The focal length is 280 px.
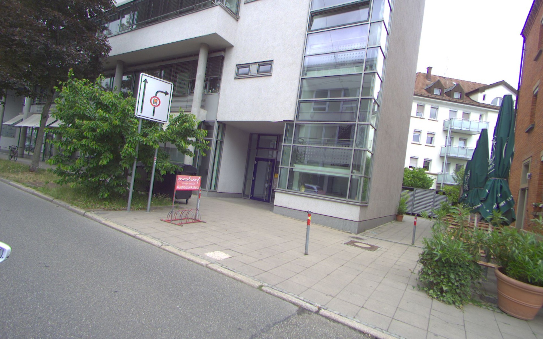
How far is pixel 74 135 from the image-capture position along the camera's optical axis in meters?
7.50

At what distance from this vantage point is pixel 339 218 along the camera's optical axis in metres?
9.87

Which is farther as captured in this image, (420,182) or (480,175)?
(420,182)

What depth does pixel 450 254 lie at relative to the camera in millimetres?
4487

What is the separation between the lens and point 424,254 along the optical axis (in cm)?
762

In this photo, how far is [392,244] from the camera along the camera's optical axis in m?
8.60

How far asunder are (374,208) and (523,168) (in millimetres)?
7654

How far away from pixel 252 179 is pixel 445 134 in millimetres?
29516

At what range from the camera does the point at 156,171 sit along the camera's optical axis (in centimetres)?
925

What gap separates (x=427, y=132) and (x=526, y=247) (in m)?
33.7

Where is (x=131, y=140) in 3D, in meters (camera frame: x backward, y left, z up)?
(-7.36, 3.72, 0.94)

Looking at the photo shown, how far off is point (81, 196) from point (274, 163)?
8.64 meters

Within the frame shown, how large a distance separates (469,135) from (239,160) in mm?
32690

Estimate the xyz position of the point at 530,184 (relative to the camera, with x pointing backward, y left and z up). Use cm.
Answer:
(-1153, -1065, -31)

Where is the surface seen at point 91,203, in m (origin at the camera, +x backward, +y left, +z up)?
(-7.86, 5.11, -0.72)

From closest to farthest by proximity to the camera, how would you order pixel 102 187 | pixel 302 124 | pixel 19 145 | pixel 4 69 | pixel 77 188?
1. pixel 102 187
2. pixel 77 188
3. pixel 302 124
4. pixel 4 69
5. pixel 19 145

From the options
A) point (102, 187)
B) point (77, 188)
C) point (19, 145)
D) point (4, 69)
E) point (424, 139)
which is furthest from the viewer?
point (424, 139)

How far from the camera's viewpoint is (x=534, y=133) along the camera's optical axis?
469 inches

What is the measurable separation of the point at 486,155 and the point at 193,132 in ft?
29.8

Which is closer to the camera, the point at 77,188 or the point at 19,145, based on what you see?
the point at 77,188

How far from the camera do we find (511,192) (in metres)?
5.56

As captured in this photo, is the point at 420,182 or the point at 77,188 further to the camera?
the point at 420,182

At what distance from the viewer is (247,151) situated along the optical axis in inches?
612
